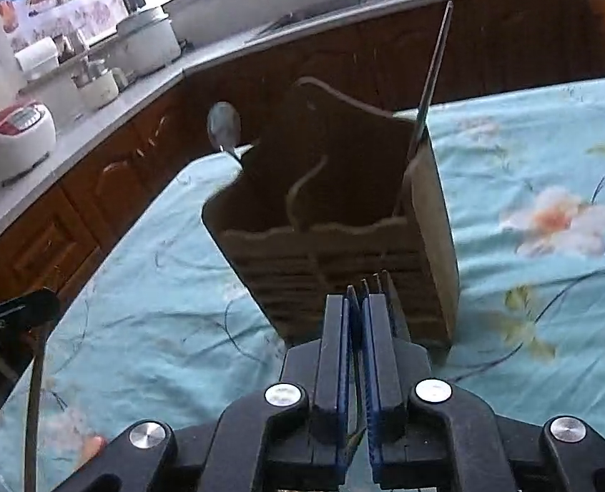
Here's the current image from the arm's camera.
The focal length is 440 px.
Operator: Please tell me the depth of the spot at pixel (398, 480) as seen from the camera.
[1] 14.8 centimeters
[2] 6.8 centimeters
[3] 1.4 centimeters
[4] 3.1 centimeters
Robot: 2
Operator: Say how far the spot at pixel (398, 480) is from the spot at pixel (52, 349).
[1] 107.3 centimeters
[2] 54.2 centimeters
[3] 212.4 centimeters
Robot: 2
Operator: Find the depth of the spot at pixel (240, 363).
[1] 36.3 centimeters
[2] 8.0 centimeters
[3] 17.0 centimeters
Robot: 1
Operator: From where this photo was taken, how far away is the spot at pixel (52, 349)?
[1] 23.5 centimeters
[2] 48.4 centimeters
Robot: 2
Operator: Give an estimate of the distance between the spot at pixel (166, 402) and the spot at pixel (381, 258).
[1] 10.9 centimeters
[2] 23.3 centimeters
[3] 49.5 centimeters
[4] 5.1 centimeters
Robot: 2
